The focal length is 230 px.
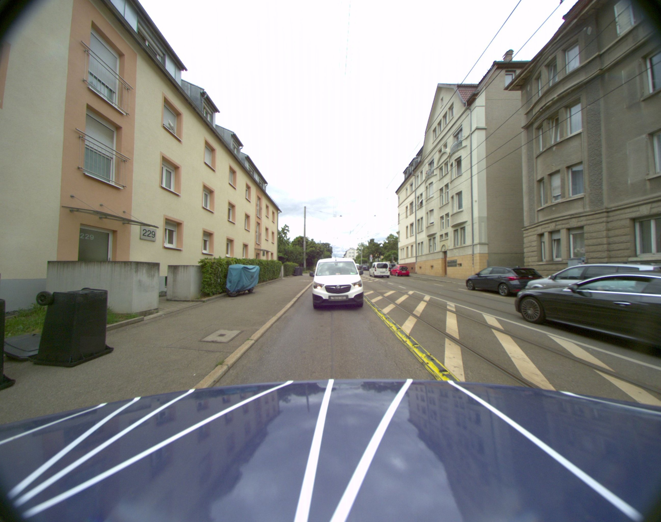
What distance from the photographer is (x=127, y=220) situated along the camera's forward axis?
8287mm

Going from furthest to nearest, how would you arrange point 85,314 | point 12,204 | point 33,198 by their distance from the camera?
point 33,198 > point 12,204 > point 85,314

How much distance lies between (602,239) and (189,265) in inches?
777

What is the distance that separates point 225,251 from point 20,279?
1037cm

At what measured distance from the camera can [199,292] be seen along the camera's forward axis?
8.48m

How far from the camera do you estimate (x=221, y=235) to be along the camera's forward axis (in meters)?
15.2

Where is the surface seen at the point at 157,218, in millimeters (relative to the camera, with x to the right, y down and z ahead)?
(-7277, -1860, 9674)

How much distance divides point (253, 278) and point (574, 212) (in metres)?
16.1

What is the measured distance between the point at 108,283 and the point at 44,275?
1.59 metres

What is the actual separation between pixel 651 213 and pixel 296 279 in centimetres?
2054

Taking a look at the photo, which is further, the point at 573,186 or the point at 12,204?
the point at 573,186

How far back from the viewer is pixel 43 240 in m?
5.91

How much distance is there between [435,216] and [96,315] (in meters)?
28.7

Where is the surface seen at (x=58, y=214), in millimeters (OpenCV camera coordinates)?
(-7313, -1319, 6205)

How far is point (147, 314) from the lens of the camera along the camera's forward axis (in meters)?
5.98

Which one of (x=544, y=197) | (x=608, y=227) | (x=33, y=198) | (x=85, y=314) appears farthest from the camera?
(x=544, y=197)

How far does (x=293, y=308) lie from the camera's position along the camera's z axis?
907 cm

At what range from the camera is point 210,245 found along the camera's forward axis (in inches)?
557

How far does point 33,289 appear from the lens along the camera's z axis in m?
5.72

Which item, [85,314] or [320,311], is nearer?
[85,314]

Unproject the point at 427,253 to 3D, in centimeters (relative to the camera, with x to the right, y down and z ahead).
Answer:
(1216, -132, 2951)

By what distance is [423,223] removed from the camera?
31638 millimetres

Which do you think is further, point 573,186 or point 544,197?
point 544,197
